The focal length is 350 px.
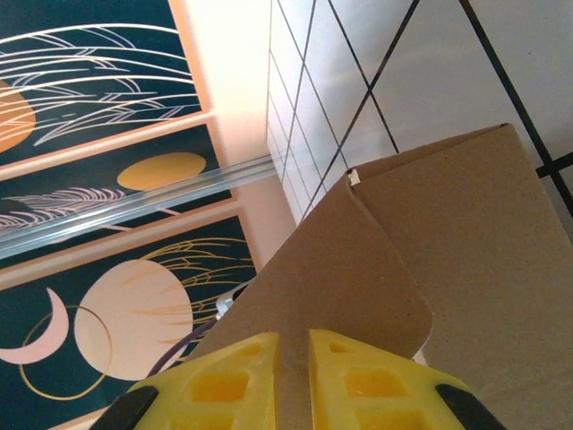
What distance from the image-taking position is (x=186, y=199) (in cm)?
82.4

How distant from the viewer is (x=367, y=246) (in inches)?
4.08

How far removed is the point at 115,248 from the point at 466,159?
2.726 feet

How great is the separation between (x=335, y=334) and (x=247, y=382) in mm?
27

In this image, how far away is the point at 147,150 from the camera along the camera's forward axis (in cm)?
63.5

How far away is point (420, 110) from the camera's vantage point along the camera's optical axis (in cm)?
19.7

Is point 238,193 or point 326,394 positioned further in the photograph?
point 238,193

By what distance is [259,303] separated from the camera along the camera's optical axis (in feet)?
0.338

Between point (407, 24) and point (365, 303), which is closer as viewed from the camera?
point (365, 303)

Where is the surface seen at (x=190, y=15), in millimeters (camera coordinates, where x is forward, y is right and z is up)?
(381, -104, 221)

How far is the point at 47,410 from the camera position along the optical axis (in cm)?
72.6

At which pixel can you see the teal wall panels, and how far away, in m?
[89,117], 0.491 m

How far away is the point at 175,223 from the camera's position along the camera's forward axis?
2.703 ft

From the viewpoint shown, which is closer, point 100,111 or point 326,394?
point 326,394

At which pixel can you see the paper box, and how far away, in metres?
[466, 233], 0.107 metres

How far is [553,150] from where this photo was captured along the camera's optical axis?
127 mm

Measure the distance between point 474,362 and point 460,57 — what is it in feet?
0.415

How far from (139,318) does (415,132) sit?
748 millimetres

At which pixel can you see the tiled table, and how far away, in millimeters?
(421, 63), 183 millimeters

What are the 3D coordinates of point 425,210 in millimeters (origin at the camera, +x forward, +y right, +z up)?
(108, 43, 3)
